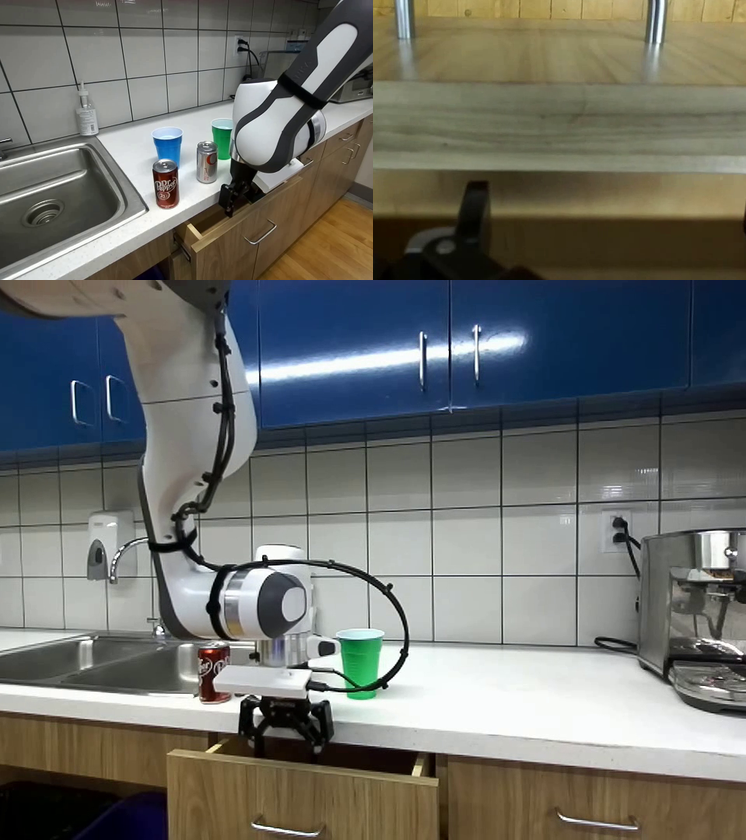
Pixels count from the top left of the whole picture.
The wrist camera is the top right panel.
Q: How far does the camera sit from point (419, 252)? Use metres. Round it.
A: Around 0.11 m.
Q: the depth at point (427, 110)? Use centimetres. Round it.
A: Approximately 12 cm.
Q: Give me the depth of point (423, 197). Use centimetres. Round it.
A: 25 cm.
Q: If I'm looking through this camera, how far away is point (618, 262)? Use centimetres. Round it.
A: Roughly 25 cm.
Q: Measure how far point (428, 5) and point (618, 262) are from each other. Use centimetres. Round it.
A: 71 cm
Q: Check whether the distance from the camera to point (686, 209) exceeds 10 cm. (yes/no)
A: yes
